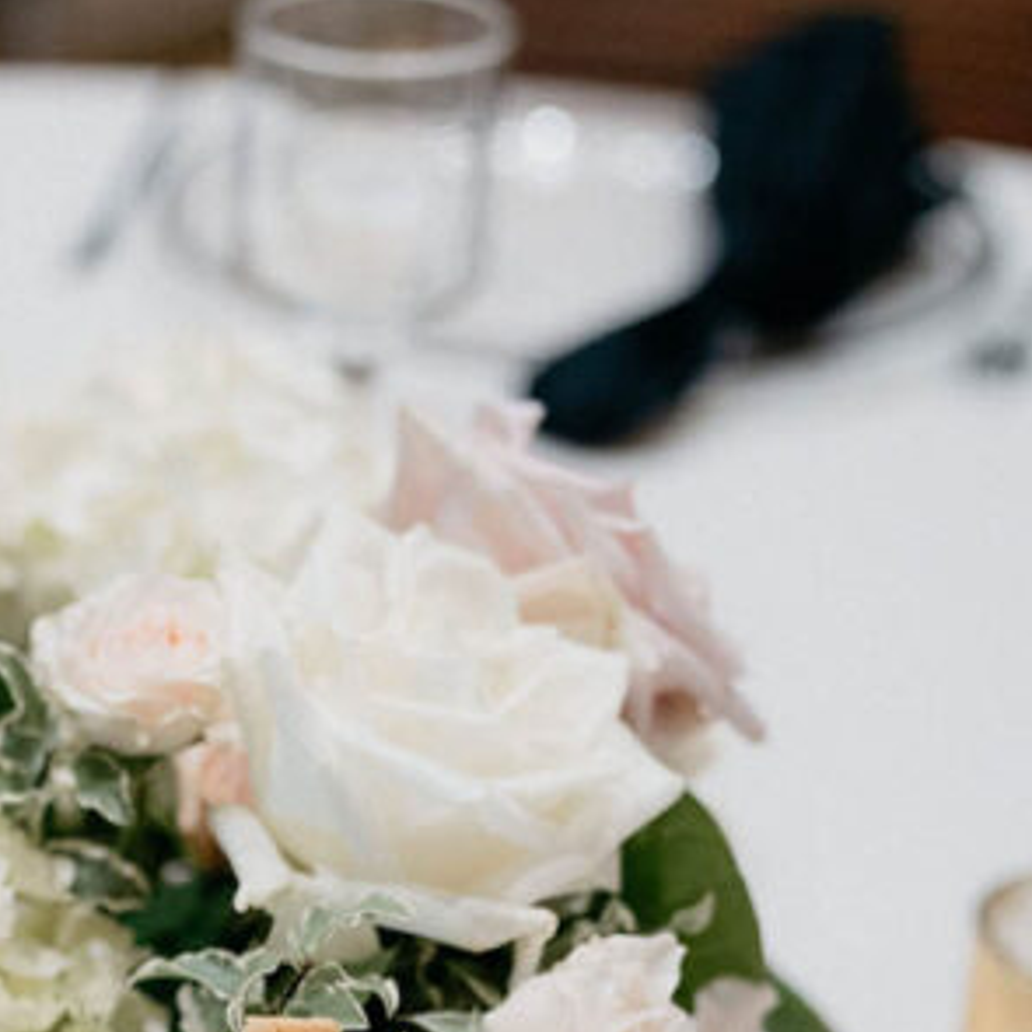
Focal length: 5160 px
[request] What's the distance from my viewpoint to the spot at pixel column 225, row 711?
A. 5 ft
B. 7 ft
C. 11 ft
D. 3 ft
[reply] D.
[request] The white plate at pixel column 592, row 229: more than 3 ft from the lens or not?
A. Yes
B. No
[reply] A.
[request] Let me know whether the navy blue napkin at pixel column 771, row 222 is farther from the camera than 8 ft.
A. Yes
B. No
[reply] B.
